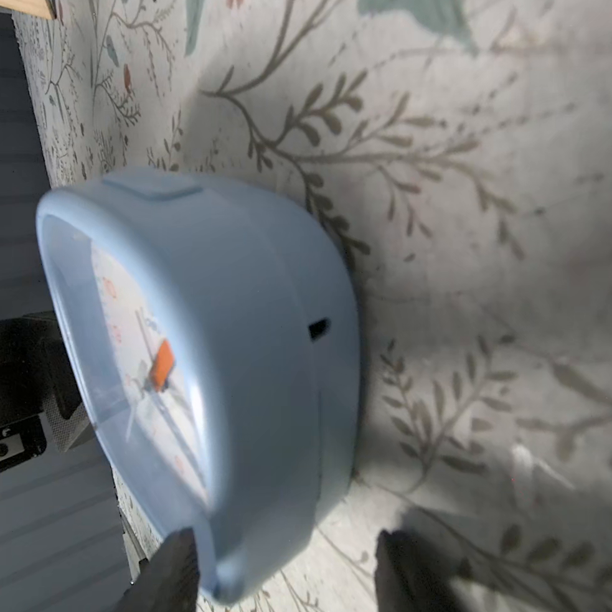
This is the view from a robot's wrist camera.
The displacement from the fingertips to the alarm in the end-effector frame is 0.7 inches to the left, 2.3 inches up and 0.2 inches forward.
